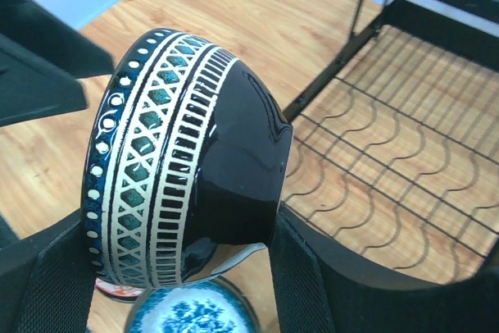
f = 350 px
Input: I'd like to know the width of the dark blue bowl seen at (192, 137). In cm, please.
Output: approx. 7.0 cm
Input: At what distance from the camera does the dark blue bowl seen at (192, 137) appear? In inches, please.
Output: approx. 4.3 in
